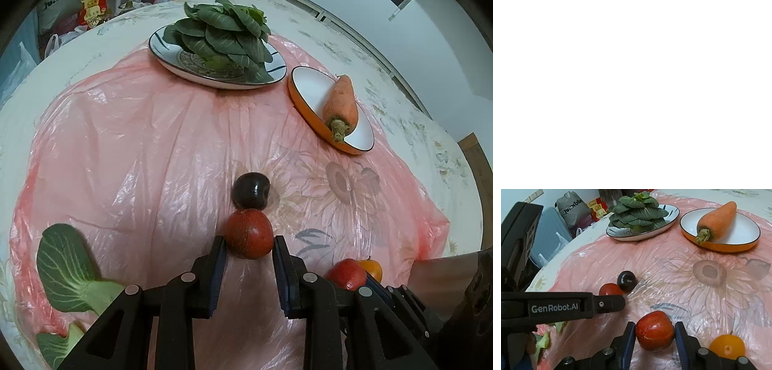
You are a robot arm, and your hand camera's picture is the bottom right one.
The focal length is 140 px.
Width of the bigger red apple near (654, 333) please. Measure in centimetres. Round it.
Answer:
3
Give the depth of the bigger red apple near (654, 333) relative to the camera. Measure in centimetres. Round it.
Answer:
10
